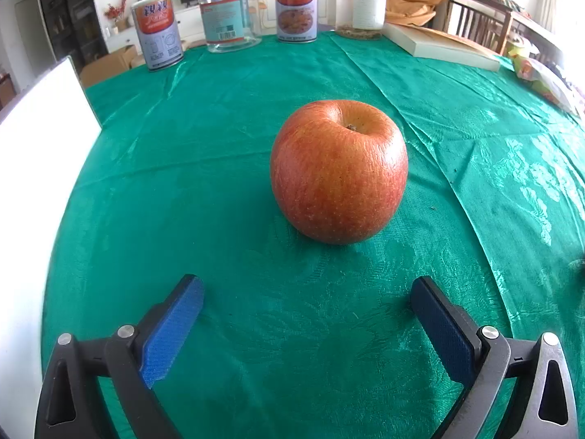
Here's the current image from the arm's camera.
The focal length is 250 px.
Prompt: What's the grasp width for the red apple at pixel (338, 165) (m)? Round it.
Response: around 0.06 meters

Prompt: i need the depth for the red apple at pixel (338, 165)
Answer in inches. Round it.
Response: around 3 inches

